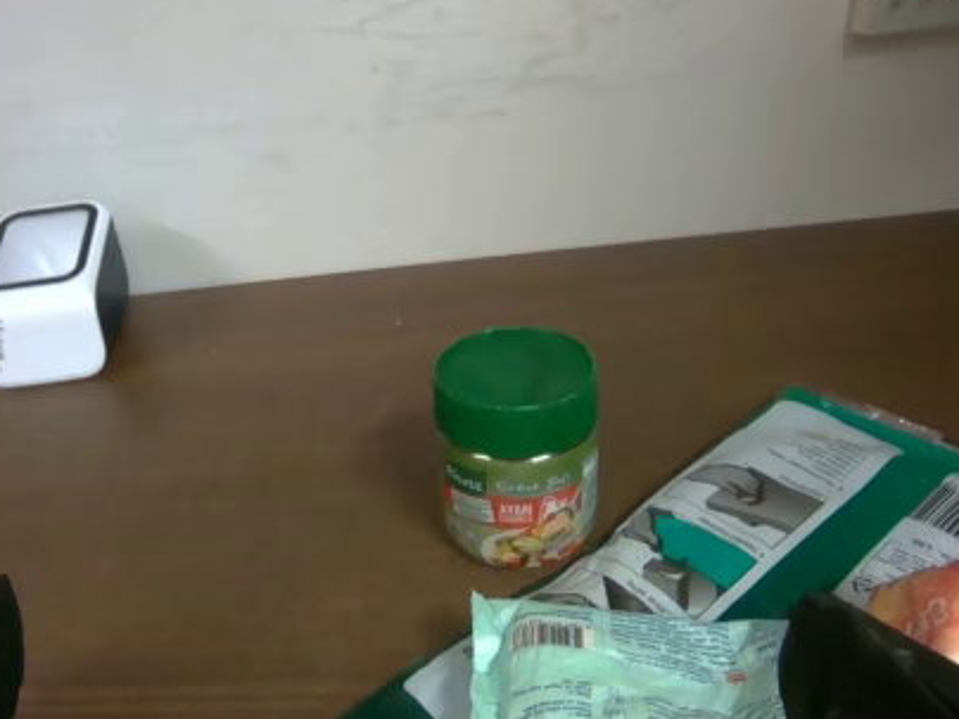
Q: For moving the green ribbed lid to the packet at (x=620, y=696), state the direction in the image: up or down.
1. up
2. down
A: 2. down
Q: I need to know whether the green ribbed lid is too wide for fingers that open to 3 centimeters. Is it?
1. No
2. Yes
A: 2. Yes
